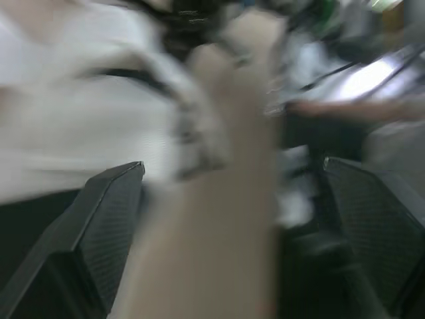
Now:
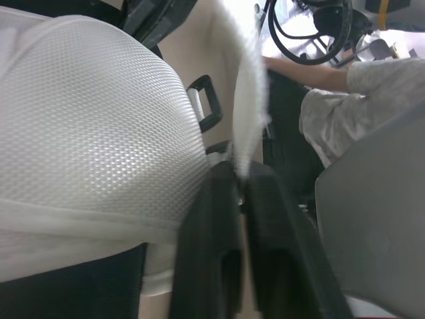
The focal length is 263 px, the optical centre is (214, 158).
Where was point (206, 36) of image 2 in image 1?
[221, 85]
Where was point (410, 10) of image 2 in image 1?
[414, 25]
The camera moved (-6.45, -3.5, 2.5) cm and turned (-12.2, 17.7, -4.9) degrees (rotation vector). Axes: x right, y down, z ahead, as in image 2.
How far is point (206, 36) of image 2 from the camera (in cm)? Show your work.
Match in image 1: (221, 85)
Lens distortion: small
With the camera's turn undone = (221, 85) rotated by (12.2, -17.7, 4.9) degrees = (144, 12)
Disparity in x = 144 - 206 = -62 px
Pixels from centre = 144 - 214 = -70 px
Depth = (focal length * move right - pixels from centre * move ahead) / disparity = (263 * (-6.45) - (-70) * 2.5) / (-62) = (-1696.35 - (-175)) / (-62) = -1521.35 / (-62) = 24.5 cm
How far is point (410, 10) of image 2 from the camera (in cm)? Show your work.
Match in image 1: (414, 25)
Lens distortion: small
With the camera's turn undone = (414, 25) rotated by (12.2, -17.7, 4.9) degrees = (334, -8)
Disparity in x = 334 - 410 = -76 px
Pixels from centre = 334 - 214 = 120 px
Depth = (focal length * move right - pixels from centre * move ahead) / disparity = (263 * (-6.45) - 120 * 2.5) / (-76) = (-1696.35 - 300) / (-76) = -1996.35 / (-76) = 26.3 cm
